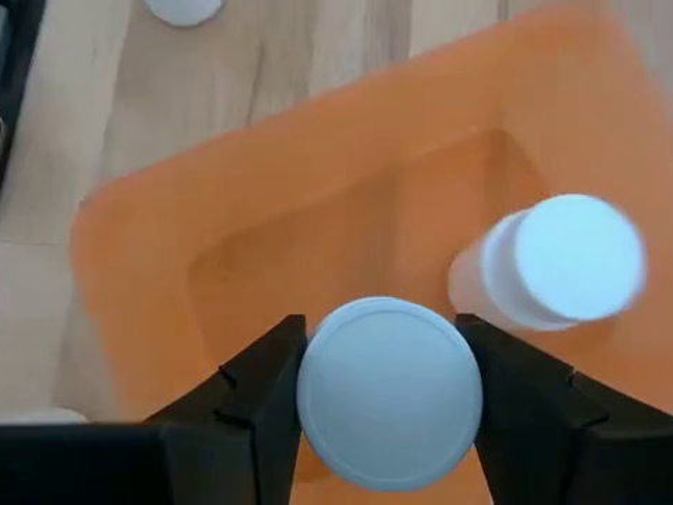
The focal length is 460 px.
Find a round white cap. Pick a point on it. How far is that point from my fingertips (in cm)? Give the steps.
Where the fingertips would meet: at (378, 332), depth: about 10.9 cm
Round white cap: at (579, 254), depth: about 12.6 cm
Forward = object depth - fingertip depth = 12.6 - 10.9 = 1.7 cm
Right of the fingertips: about 5.8 cm
Down from the fingertips: about -1.9 cm
Straight-line distance = sqrt(forward^2 + right^2 + down^2) = sqrt(1.7^2 + 5.8^2 + (-1.9)^2) = 6.3 cm
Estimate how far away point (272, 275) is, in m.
0.196
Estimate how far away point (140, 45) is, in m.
0.220
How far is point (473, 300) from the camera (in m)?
0.163
